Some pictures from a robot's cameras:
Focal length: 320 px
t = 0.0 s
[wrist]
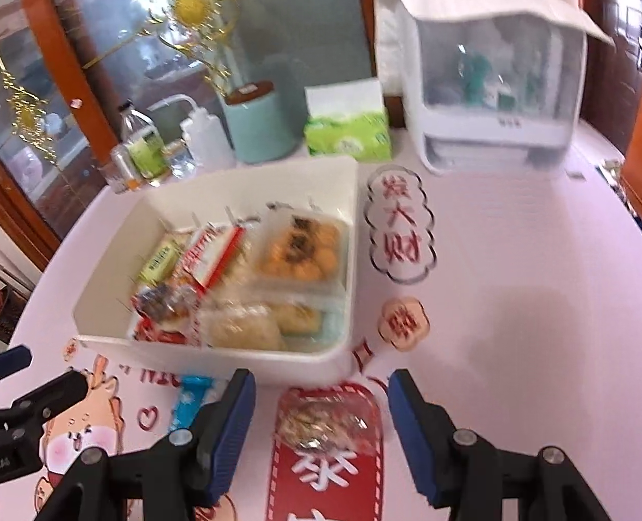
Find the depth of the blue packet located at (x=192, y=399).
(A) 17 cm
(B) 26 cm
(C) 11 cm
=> (B)
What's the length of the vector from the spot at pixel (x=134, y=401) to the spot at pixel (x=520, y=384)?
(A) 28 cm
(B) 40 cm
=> (B)
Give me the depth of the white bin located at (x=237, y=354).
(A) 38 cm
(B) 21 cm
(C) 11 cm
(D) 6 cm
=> (B)
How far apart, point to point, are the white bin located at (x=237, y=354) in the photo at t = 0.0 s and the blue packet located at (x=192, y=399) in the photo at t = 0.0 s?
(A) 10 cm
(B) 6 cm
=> (A)
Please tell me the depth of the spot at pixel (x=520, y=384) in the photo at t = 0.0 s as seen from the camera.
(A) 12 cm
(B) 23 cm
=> (B)
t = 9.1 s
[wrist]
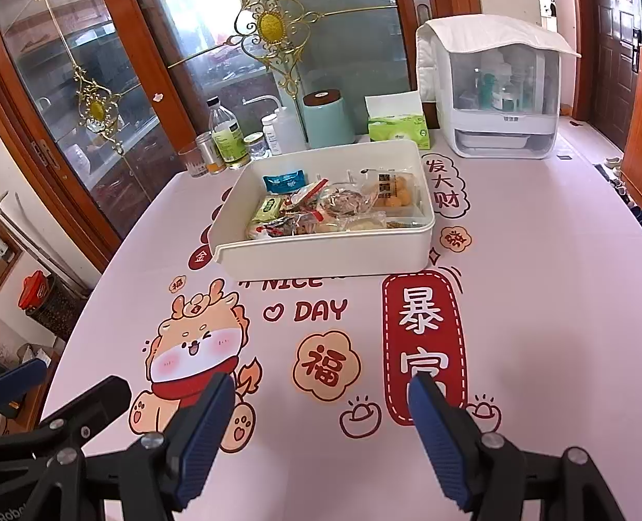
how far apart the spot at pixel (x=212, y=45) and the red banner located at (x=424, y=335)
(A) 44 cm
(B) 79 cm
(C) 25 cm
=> (B)
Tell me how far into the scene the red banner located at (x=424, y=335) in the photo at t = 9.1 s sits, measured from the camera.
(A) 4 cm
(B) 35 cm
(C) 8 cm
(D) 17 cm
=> (B)
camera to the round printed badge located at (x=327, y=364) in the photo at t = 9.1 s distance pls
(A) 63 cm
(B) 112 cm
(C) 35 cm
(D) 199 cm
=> (C)
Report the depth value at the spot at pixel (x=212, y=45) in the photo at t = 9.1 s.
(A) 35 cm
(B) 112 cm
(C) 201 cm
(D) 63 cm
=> (D)
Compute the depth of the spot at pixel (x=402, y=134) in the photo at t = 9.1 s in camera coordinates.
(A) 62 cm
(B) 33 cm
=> (A)
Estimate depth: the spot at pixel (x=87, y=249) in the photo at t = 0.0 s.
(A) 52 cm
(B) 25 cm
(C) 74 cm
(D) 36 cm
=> (A)
